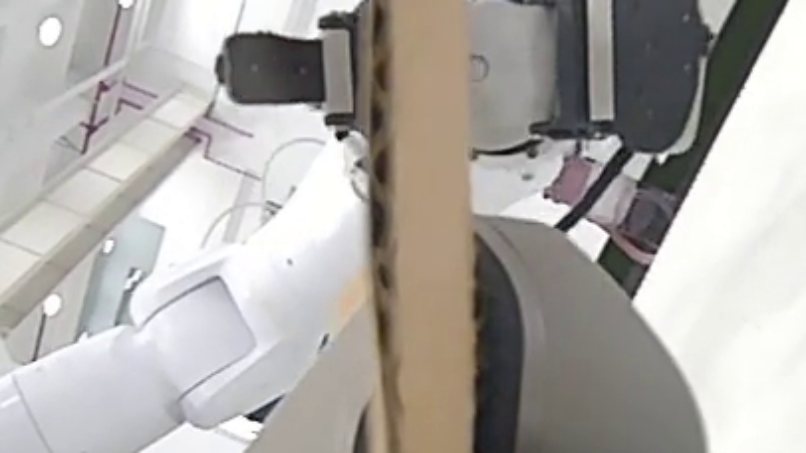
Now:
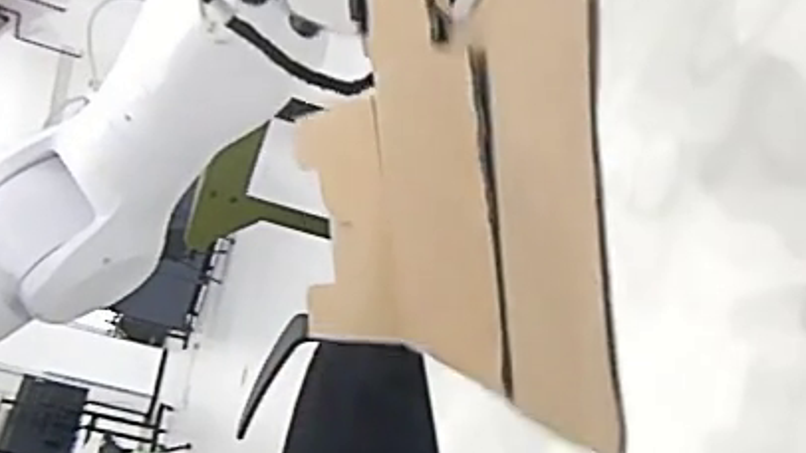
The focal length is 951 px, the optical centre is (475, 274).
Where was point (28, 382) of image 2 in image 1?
out of view
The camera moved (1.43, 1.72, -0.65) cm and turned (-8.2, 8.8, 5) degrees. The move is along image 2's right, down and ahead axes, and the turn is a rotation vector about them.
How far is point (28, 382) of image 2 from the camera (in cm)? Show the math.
In image 1: out of view, so can't triangulate
Estimated depth ≈ 465.8 cm
